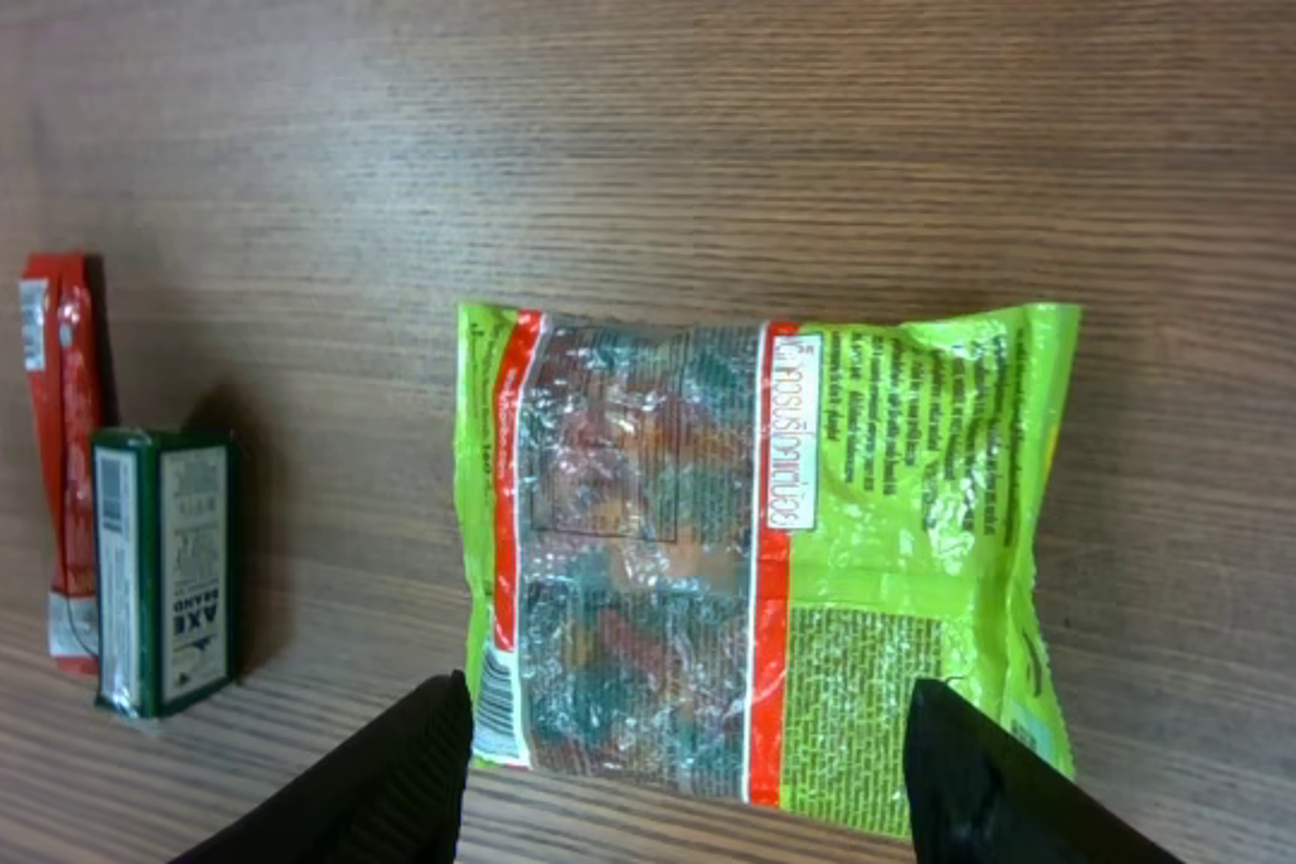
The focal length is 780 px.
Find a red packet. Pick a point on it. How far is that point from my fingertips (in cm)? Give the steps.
Where the fingertips would meet: at (684, 715), depth ≈ 9.5 cm
Red packet: at (61, 361), depth ≈ 27.7 cm
Ahead = object depth - fingertip depth = 27.7 - 9.5 = 18.2 cm
Right of the fingertips ≈ -22.5 cm
Down from the fingertips ≈ -6.0 cm
Straight-line distance = sqrt(ahead^2 + right^2 + down^2) = sqrt(18.2^2 + (-22.5)^2 + (-6.0)^2) = 29.6 cm
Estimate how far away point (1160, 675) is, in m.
0.194
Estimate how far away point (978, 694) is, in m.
0.183
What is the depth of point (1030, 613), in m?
0.183
